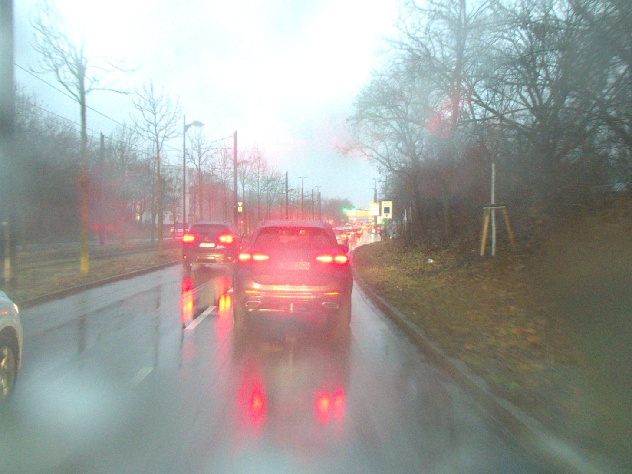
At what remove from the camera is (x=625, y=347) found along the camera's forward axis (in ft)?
22.7

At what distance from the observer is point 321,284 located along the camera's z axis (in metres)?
9.97

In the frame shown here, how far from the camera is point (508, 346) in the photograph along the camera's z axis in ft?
26.1

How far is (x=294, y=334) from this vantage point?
32.4 feet

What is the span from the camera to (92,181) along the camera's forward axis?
1947 centimetres

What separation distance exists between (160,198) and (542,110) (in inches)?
613

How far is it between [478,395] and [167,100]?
83.5 feet

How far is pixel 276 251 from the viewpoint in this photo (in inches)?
392

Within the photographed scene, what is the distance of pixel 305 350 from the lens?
990cm

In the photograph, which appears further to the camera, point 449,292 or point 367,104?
point 367,104

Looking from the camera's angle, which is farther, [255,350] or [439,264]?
[439,264]

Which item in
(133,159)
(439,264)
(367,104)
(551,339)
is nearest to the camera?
(551,339)

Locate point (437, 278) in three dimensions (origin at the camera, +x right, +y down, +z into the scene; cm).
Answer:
(289, 93, 1678)

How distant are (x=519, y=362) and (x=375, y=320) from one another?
3238 mm

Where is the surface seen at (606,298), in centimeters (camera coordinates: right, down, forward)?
(365, 73, 889)

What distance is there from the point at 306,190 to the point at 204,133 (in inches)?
1205

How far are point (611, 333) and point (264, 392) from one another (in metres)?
4.61

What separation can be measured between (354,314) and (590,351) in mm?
3662

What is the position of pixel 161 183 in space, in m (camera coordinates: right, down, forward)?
(-6.55, -2.15, 29.62)

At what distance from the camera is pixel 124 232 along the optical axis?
196 feet

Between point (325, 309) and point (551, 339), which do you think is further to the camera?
point (325, 309)

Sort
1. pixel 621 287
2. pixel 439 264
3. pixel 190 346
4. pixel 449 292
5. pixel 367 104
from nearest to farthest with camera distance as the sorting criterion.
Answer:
1. pixel 621 287
2. pixel 190 346
3. pixel 449 292
4. pixel 439 264
5. pixel 367 104

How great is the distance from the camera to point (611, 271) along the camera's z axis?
9.44 metres
